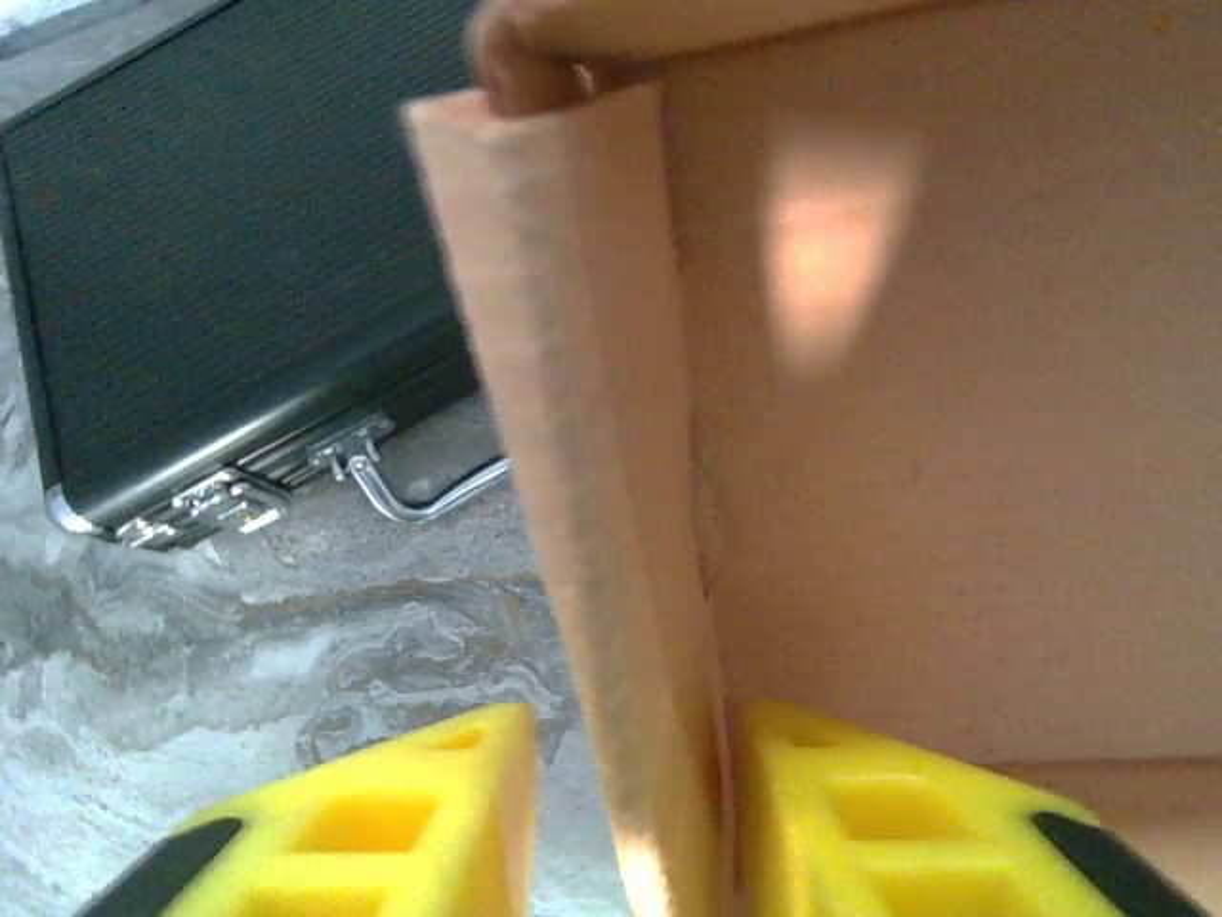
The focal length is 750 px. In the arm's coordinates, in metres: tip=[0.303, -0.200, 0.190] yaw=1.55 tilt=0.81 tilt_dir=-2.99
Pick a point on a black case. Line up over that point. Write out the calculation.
Black case: at (235, 310)
Going straight down, the gripper lands at: (630, 741)
Gap right in the image ≈ -0.162 m
Gap up in the image ≈ 0.144 m
Image right, in the arm's axes = (cos(yaw), sin(yaw)) = (cos(1.55), sin(1.55)) = (0.021, 1.000)
Image up, in the arm's axes = (-sin(yaw), cos(yaw)) = (-1.000, 0.021)
Move = gap right × image right + gap up × image up = -0.162 × (0.021, 1.000) + 0.144 × (-1.000, 0.021) = (-0.147, -0.159) m
New position = tip + move = (0.303, -0.200) + (-0.147, -0.159) = (0.156, -0.359) m
Distance to move = √((-0.147)² + (-0.159)²) = 0.217 m
Lined up already (within 0.02 m)? 0.217 ≥ 0.02, so no
